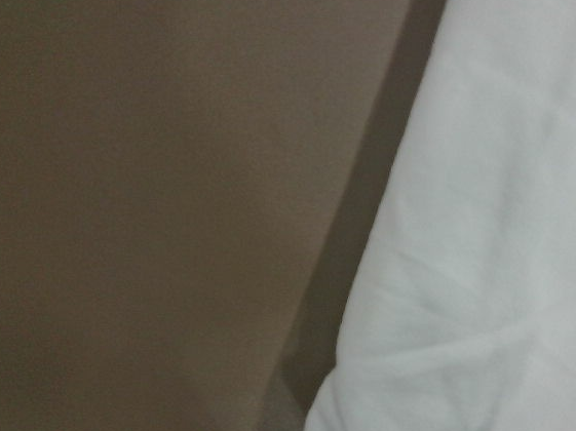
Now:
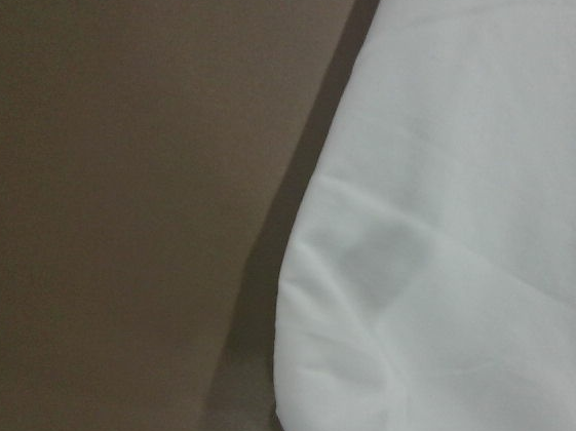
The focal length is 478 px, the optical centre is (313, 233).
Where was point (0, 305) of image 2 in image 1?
[65, 221]
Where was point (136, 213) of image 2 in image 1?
[217, 118]
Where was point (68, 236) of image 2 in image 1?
[141, 143]
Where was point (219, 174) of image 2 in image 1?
[312, 74]
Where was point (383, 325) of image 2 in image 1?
[501, 255]
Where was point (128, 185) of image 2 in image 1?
[209, 84]
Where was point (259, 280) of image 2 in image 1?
[355, 201]
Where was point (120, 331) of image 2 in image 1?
[199, 256]
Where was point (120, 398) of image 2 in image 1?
[198, 333]
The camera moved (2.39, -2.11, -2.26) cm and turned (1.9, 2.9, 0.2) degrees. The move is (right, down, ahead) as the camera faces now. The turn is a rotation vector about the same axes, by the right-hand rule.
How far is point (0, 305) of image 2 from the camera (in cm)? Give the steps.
Same point in image 1: (65, 221)
Lens distortion: small
Without the rotation = (65, 221) rotated by (-1.9, -2.9, -0.2) degrees = (33, 238)
Disparity in y = 238 - 305 = -67 px
Pixels from centre = 238 - 233 = 5 px
Depth = (focal length * move down - pixels from centre * move ahead) / disparity = (478 * (-2.11) - 5 * (-2.26)) / (-67) = (-1008.58 - (-11.3)) / (-67) = -997.28 / (-67) = 14.9 cm
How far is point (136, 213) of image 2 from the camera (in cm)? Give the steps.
Same point in image 1: (217, 118)
Lens distortion: small
Without the rotation = (217, 118) rotated by (-1.9, -2.9, -0.2) degrees = (192, 134)
Disparity in y = 134 - 213 = -79 px
Pixels from centre = 134 - 233 = -99 px
Depth = (focal length * move down - pixels from centre * move ahead) / disparity = (478 * (-2.11) - (-99) * (-2.26)) / (-79) = (-1008.58 - 223.74) / (-79) = -1232.32 / (-79) = 15.6 cm
